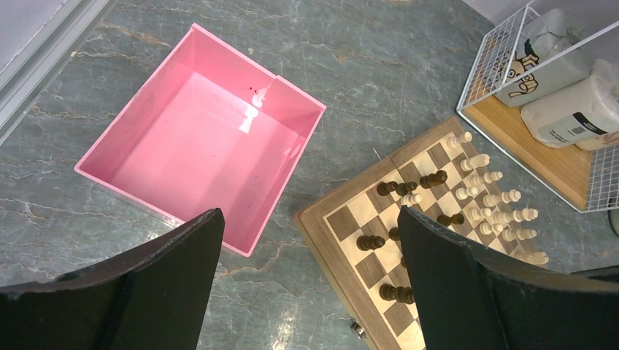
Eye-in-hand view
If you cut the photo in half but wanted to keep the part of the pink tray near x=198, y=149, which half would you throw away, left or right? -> right
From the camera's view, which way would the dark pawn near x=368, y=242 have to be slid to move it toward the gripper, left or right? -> left
